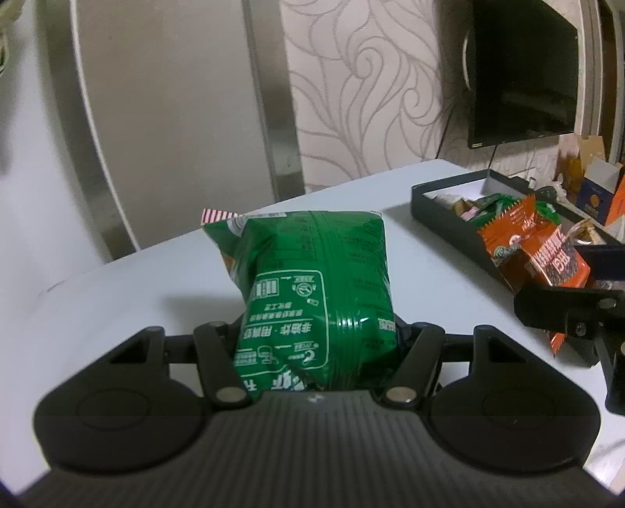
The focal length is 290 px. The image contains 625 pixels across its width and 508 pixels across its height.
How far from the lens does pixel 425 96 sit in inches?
23.13

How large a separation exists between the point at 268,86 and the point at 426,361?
43.4cm

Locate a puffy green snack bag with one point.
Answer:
(313, 281)

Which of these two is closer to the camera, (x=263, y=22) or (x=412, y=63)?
(x=263, y=22)

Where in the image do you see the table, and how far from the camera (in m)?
[117,297], 0.292 m

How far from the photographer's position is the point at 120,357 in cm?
7.1

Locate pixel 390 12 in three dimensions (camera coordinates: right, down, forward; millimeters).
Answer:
(149, -466, 441)

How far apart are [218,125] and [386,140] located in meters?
0.373

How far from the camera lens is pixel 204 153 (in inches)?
16.50

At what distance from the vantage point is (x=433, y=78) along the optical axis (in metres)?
0.569

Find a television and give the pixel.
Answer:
[524, 74]

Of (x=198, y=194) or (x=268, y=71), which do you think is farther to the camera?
(x=198, y=194)

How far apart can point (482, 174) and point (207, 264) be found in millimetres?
419

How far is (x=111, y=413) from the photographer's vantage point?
0.149 feet

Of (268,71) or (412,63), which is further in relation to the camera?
(412,63)

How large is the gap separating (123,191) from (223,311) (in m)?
0.288

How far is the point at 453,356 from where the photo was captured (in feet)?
0.287

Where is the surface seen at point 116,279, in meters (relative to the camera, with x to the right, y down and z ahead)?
(-0.266, 0.050, 0.318)

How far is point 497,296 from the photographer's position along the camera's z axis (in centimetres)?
26.1

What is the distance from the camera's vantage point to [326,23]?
417 mm
